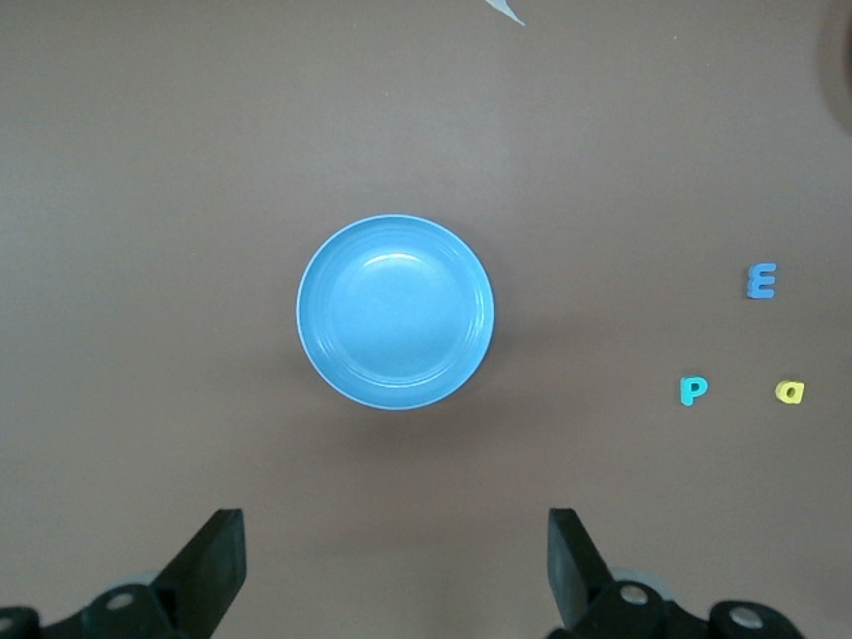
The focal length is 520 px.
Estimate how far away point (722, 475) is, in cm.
57.4
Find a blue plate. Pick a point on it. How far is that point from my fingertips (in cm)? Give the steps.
Where the fingertips would meet: at (397, 520), depth ~ 16.4 cm
Blue plate: at (394, 306), depth ~ 53.3 cm
Forward = object depth - fingertip depth = 53.3 - 16.4 = 36.9 cm
Right of the fingertips ~ -2.6 cm
Down from the fingertips ~ -8.1 cm
Distance = sqrt(forward**2 + right**2 + down**2) = sqrt(36.9**2 + (-2.6)**2 + (-8.1)**2) = 37.9 cm
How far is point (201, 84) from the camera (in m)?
0.498
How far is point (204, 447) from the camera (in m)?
0.561
